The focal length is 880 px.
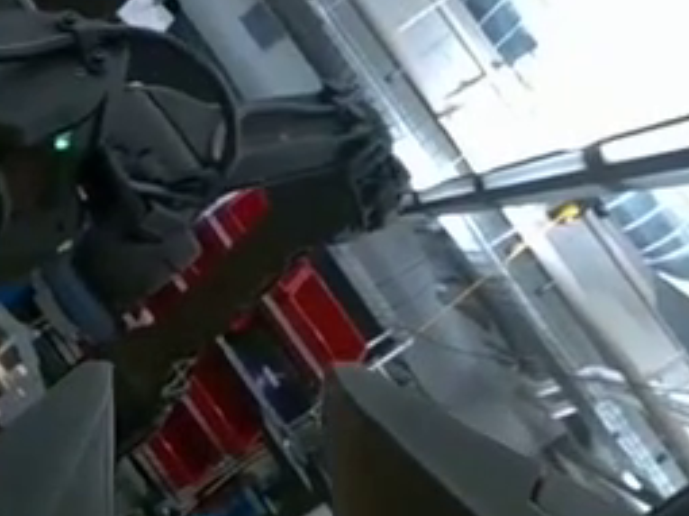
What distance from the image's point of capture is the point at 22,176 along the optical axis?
335 millimetres

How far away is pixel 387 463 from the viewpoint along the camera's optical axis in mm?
88

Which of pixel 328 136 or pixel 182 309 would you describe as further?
pixel 182 309

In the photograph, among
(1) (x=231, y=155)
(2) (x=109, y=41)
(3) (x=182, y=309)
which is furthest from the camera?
(3) (x=182, y=309)

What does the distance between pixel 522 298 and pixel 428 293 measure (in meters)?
0.479

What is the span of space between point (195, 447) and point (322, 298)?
1.054m

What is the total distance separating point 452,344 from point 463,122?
1252 millimetres

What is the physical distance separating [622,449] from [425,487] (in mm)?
4823

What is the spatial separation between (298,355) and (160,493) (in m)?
1.046

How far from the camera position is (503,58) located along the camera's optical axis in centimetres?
409.4

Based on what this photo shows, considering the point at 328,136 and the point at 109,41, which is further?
the point at 328,136

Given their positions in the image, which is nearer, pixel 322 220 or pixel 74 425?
pixel 74 425

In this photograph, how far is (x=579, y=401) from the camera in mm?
4741

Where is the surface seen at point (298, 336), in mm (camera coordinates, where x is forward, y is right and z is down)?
(4739, -262, 418)

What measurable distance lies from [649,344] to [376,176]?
4.006 meters

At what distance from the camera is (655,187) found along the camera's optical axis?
2.916 metres

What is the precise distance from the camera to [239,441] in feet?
15.307

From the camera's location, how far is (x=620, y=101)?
3801 mm

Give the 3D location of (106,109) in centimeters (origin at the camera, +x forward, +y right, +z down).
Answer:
(34.8, -9.7, -6.1)

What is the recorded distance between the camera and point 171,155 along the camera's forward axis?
1.377ft

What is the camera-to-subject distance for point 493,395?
4.977m

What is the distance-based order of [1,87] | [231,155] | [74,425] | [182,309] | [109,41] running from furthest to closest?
[182,309] > [231,155] > [109,41] > [1,87] > [74,425]

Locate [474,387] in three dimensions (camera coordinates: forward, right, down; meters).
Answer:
(4.977, 0.660, 0.697)
